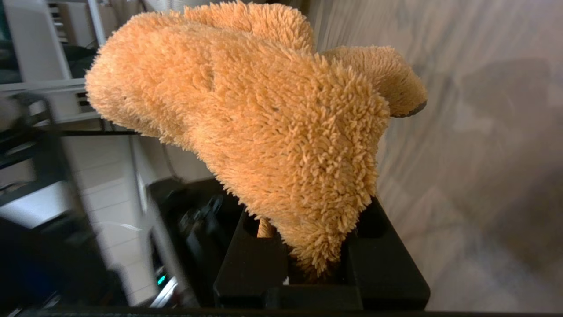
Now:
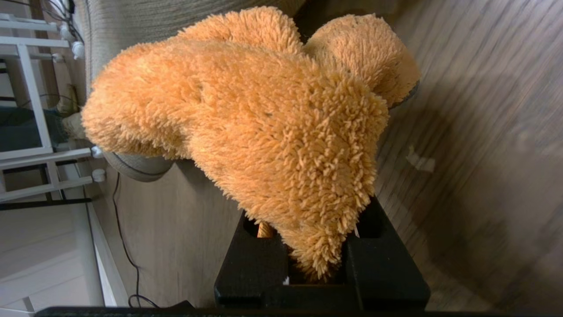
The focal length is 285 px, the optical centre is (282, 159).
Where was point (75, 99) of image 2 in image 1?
hidden
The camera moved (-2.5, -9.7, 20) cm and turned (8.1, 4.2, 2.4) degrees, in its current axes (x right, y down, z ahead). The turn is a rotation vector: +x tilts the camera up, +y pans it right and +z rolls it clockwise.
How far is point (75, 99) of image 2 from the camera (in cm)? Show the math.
In image 1: hidden, so can't triangulate
Depth ~ 126.9 cm
